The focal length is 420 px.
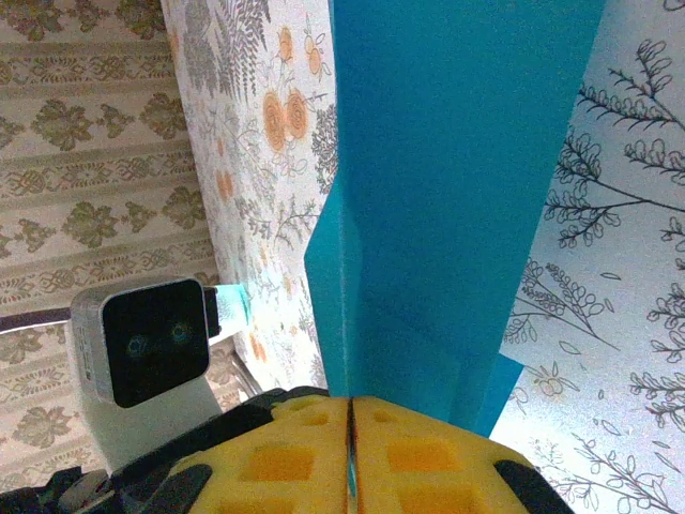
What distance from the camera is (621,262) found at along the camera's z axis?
0.103 m

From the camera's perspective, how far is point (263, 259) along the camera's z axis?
397 millimetres

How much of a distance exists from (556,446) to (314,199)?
18.1 centimetres

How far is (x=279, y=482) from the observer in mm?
59

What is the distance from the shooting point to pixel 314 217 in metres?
0.268

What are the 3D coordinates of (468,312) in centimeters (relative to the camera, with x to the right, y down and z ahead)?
(3.4, 1.6, 11.7)

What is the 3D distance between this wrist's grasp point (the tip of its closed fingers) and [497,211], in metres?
0.063

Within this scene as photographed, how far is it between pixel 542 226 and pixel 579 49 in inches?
1.83

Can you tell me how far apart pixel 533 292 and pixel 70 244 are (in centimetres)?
65.8

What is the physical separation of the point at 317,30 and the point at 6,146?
0.556 metres

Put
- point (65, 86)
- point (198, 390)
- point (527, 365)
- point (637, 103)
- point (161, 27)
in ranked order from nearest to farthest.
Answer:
point (637, 103), point (527, 365), point (198, 390), point (65, 86), point (161, 27)

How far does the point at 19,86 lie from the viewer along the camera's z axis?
0.546 metres

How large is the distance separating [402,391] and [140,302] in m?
0.097

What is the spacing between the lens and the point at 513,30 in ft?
0.313

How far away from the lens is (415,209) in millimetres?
104

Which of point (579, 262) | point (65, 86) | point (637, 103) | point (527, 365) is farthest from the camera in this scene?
point (65, 86)

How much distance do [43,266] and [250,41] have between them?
0.500 m

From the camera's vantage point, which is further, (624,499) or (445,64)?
(624,499)

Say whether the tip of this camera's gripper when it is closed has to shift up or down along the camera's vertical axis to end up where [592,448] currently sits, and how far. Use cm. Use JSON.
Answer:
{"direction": "down", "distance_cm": 2.2}

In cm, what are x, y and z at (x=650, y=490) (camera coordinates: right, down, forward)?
(8.2, 6.3, 11.1)

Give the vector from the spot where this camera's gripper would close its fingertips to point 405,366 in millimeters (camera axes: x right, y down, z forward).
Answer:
(16, -5, 25)

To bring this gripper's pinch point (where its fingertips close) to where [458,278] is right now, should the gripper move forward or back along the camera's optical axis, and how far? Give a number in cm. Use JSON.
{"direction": "forward", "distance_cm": 2.0}

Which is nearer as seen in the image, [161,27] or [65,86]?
[65,86]

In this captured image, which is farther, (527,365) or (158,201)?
(158,201)

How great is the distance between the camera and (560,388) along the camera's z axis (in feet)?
0.423

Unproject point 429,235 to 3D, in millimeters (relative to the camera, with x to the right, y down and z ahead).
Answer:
(21, -6, 107)

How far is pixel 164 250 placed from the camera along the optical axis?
661 millimetres
